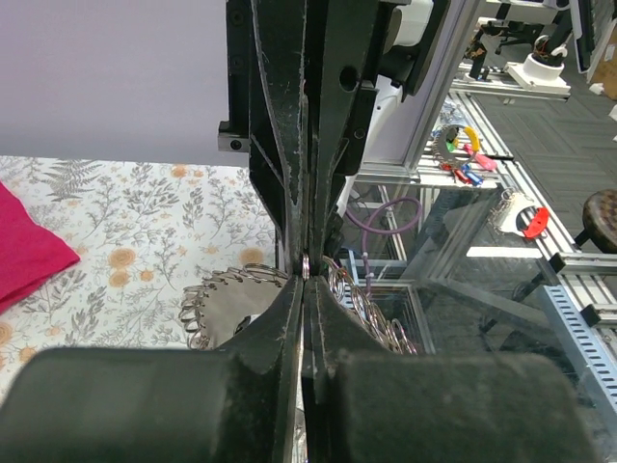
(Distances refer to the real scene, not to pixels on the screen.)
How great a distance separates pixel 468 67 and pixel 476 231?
0.742 meters

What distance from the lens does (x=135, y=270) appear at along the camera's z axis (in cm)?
57.4

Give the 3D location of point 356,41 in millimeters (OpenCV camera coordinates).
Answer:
(18, -76, 144)

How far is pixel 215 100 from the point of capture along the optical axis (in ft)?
2.346

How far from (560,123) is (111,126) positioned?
133.24 inches

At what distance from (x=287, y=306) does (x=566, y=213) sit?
2.605m

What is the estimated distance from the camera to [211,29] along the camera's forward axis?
622mm

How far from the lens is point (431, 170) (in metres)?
0.853

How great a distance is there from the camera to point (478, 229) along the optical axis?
739 millimetres

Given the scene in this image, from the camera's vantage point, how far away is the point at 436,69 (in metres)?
0.691

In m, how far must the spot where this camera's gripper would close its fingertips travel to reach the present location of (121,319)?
0.460

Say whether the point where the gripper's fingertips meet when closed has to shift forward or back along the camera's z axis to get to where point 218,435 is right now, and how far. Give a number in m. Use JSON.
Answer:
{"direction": "back", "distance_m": 0.116}

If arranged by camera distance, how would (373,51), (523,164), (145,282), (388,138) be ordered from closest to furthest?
(373,51)
(145,282)
(388,138)
(523,164)

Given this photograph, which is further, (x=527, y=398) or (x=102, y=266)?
(x=102, y=266)

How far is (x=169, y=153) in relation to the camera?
790 millimetres

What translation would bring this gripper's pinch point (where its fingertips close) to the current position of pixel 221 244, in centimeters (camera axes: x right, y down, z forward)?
(-14.7, -0.6, 48.2)

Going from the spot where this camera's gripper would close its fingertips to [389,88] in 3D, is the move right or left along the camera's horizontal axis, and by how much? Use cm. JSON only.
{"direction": "right", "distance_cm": 10.8}

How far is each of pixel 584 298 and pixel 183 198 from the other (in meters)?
0.739

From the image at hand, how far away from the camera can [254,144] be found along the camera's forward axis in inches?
7.32

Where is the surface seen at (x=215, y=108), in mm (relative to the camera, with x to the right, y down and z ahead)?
(-186, -249, 726)

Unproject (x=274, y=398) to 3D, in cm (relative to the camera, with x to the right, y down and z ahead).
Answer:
(-0.5, 2.1, 4.9)

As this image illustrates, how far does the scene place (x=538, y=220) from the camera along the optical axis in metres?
0.762

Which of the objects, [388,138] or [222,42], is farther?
[388,138]

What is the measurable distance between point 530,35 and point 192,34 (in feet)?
3.380

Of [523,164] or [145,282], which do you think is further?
[523,164]

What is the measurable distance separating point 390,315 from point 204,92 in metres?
0.523

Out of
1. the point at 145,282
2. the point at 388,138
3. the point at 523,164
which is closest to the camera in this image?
the point at 145,282
